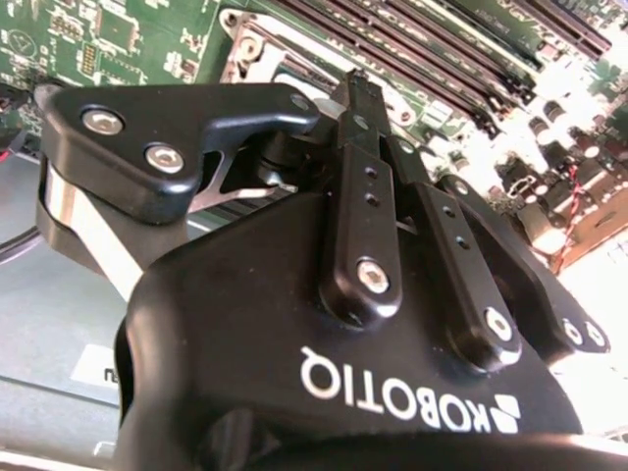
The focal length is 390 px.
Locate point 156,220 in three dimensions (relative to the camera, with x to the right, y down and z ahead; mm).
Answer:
(-29, -3, 71)

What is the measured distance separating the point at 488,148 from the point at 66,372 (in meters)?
0.225

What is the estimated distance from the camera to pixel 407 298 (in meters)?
0.072

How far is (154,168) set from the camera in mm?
68

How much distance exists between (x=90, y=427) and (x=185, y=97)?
0.454 ft

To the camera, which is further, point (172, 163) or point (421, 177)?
point (421, 177)

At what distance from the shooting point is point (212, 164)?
0.094 m

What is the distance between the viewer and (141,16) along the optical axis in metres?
0.171

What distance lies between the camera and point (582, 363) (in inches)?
3.20

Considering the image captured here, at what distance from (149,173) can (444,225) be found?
2.42 inches

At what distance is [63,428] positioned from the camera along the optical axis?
14.8 centimetres

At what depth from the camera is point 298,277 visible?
66 millimetres

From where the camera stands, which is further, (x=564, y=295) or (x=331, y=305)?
(x=564, y=295)

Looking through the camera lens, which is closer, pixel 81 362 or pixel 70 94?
pixel 70 94

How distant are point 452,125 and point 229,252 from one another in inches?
6.65

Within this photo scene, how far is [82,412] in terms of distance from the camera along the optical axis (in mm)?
154

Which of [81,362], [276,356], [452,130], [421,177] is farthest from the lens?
[452,130]

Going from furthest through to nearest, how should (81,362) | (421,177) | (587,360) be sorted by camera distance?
(81,362) > (421,177) > (587,360)

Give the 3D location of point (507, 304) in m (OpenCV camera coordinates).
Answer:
(0.048, 0.017, 0.095)

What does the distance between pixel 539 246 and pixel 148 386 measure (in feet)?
0.725

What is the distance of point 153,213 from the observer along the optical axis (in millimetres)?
70

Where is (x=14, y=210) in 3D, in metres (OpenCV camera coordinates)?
(-0.151, -0.012, 0.194)

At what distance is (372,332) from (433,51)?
152mm
